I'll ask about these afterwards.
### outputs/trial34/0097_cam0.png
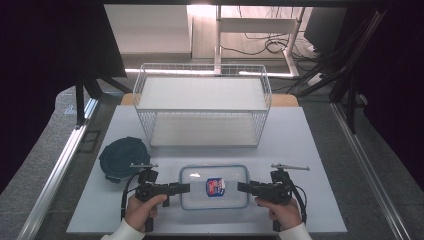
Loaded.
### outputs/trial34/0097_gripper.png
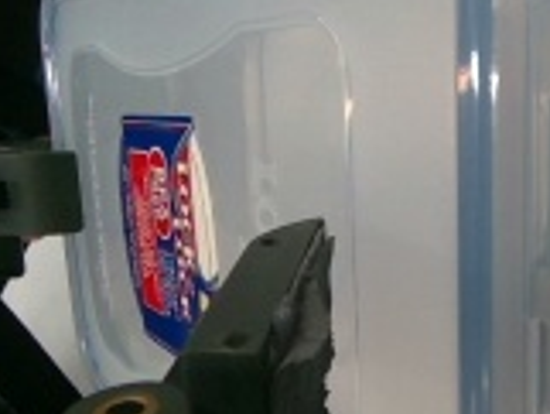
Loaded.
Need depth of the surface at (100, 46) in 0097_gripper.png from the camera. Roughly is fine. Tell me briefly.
Roughly 9 inches from the viewpoint.
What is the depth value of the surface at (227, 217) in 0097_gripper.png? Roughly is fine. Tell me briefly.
Roughly 7 inches from the viewpoint.
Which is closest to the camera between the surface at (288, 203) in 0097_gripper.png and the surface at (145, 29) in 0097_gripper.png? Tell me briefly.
The surface at (288, 203) in 0097_gripper.png, I think.
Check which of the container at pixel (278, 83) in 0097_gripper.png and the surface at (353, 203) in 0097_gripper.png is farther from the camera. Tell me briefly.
I think the container at pixel (278, 83) in 0097_gripper.png.
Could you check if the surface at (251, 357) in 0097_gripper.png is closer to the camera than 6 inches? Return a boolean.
True
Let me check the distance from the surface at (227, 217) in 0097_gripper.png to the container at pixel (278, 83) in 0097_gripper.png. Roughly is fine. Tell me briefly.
Just about 2 inches.
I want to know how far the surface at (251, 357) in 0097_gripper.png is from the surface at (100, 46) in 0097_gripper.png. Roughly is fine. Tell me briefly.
roughly 7 inches
